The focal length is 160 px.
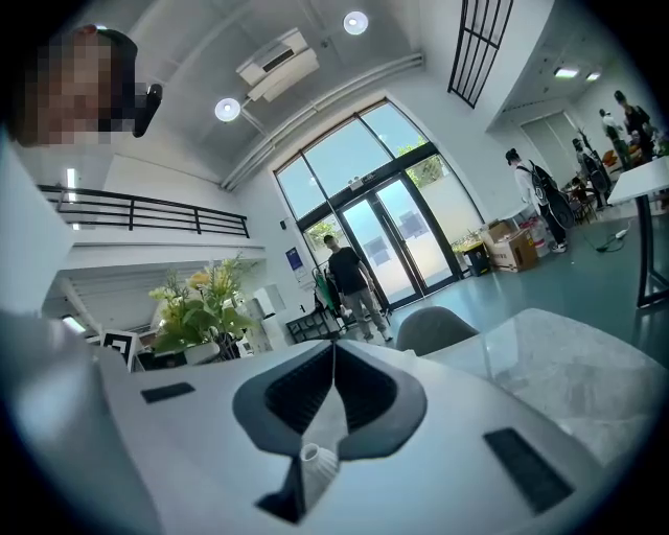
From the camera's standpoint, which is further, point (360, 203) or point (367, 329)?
point (360, 203)

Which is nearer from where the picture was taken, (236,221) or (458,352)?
(458,352)

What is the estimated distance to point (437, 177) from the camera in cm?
271.1

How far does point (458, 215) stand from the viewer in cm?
262.4

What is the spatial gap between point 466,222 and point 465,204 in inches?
14.52

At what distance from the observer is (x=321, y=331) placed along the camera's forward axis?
310.9 cm

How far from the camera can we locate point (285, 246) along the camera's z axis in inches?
137.82

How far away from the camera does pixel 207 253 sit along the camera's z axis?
7.785 ft

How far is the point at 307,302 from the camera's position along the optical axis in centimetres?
336.2

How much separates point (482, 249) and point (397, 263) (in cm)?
163.1

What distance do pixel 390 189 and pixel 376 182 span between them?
32.2 cm

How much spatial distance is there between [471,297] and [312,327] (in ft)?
9.607

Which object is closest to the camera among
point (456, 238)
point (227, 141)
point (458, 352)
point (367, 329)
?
point (458, 352)

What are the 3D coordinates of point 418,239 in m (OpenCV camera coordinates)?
(1.634, -0.445, 2.905)

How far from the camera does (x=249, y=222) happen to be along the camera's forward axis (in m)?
3.862

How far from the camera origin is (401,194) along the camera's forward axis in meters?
2.958

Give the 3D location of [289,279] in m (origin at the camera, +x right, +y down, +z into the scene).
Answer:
(-1.071, 0.394, 3.498)
